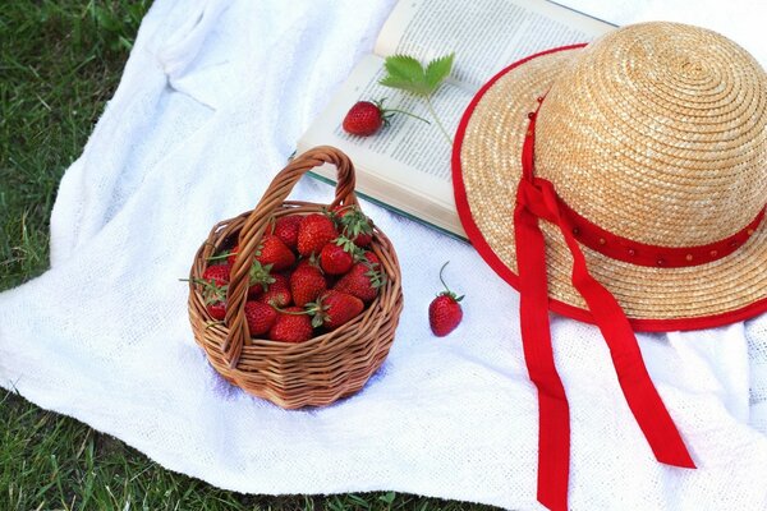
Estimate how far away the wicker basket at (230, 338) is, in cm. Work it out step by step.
Edge pixels: (309, 149), (307, 408)
True size ≈ 21.7 cm
Size in pixels = √((309 − 307)² + (408 − 149)²) = 259 px
Focal length ≈ 1690 px
Depth = focal length × true size / size in pixels = 1690 × 21.7 / 259 = 141.6 cm
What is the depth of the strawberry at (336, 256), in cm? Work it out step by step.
Edge pixels: (336, 238), (336, 275)
True size ≈ 3.1 cm
Size in pixels = 275 − 238 = 37 px
Depth = focal length × true size / size in pixels = 1690 × 3.1 / 37 = 141.6 cm
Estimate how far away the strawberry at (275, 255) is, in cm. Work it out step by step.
Edge pixels: (263, 238), (292, 265)
True size ≈ 3.3 cm
Size in pixels = √((292 − 263)² + (265 − 238)²) = 40 px
Depth = focal length × true size / size in pixels = 1690 × 3.3 / 40 = 139.4 cm
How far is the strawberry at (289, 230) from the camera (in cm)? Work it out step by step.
Edge pixels: (298, 215), (291, 249)
True size ≈ 3.0 cm
Size in pixels = √((298 − 291)² + (249 − 215)²) = 35 px
Depth = focal length × true size / size in pixels = 1690 × 3.0 / 35 = 144.9 cm
